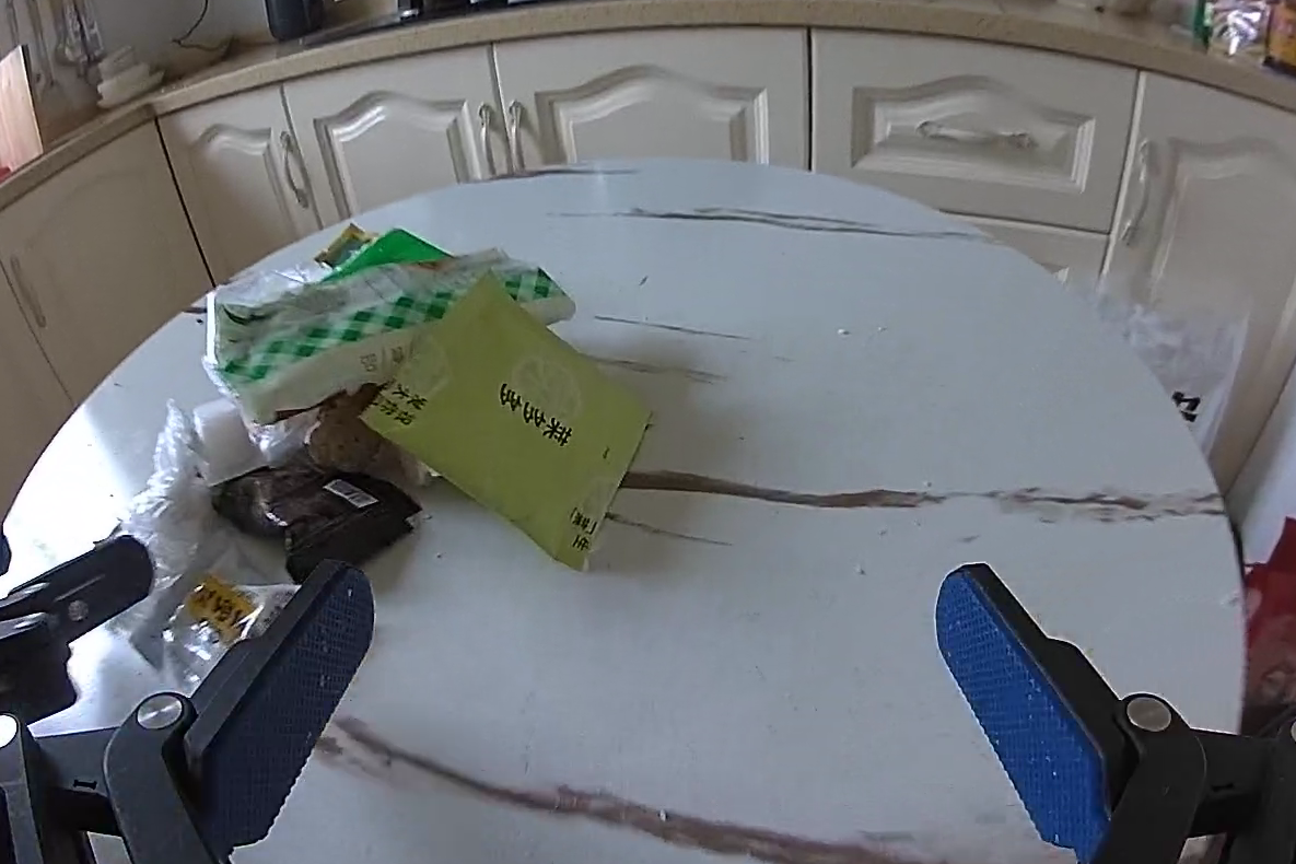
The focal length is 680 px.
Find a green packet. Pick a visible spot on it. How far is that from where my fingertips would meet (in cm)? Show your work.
Where the fingertips would meet: pixel (653, 558), depth ~ 12.9 cm
Green packet: pixel (489, 396), depth ~ 22.1 cm
Forward = object depth - fingertip depth = 22.1 - 12.9 = 9.2 cm
Right of the fingertips ~ -5.4 cm
Down from the fingertips ~ -2.8 cm
Distance = sqrt(forward**2 + right**2 + down**2) = sqrt(9.2**2 + (-5.4)**2 + (-2.8)**2) = 11.0 cm
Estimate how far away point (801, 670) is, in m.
0.174
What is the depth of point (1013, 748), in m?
0.076
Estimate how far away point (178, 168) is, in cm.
108.4
